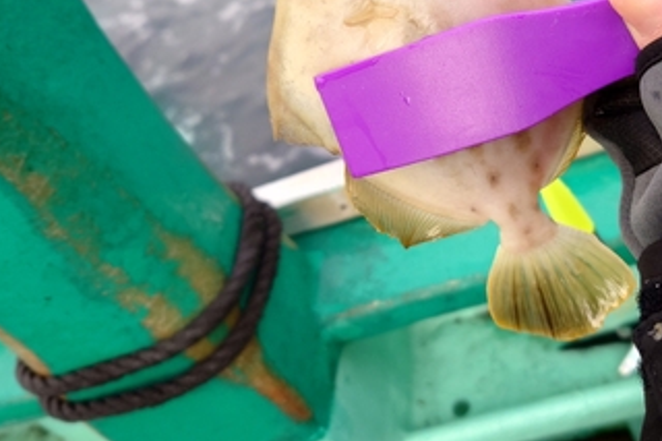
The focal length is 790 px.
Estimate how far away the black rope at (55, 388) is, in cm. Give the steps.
Opposite edges: (49, 415), (280, 224)
Real span ≈ 12.5 cm
Span in the image = √((280 - 49)² + (415 - 224)²) = 300 px
Distance = focal length · real span / span in the image = 790 · 12.5 / 300 = 32.9 cm
